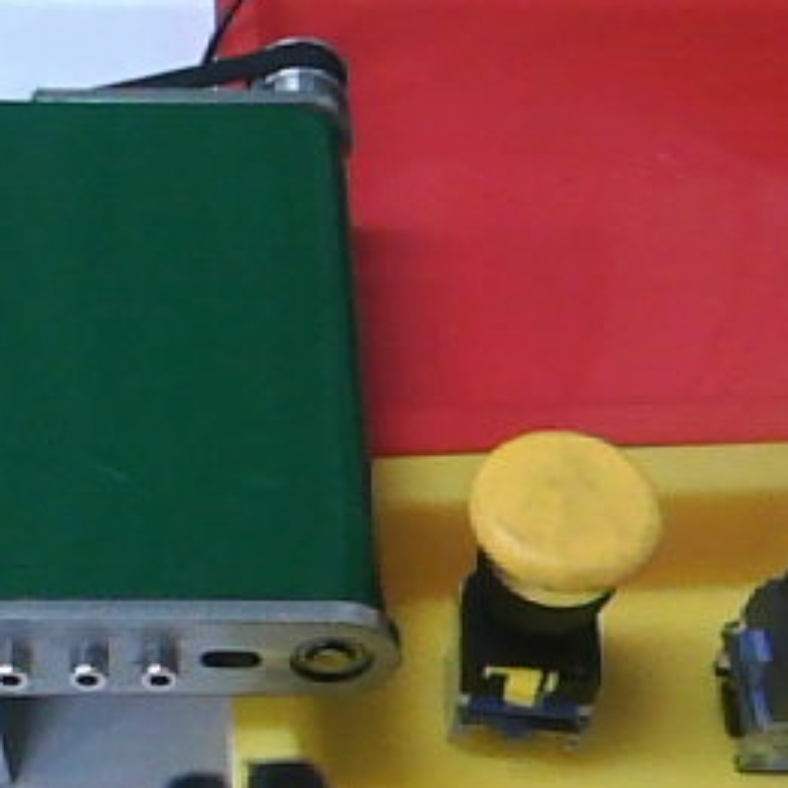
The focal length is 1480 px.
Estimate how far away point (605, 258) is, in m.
0.439
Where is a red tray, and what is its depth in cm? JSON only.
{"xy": [747, 152], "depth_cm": 46.9}
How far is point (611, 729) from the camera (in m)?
0.343
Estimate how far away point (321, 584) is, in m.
0.285
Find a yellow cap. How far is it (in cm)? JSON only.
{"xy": [566, 517], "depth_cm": 28.6}
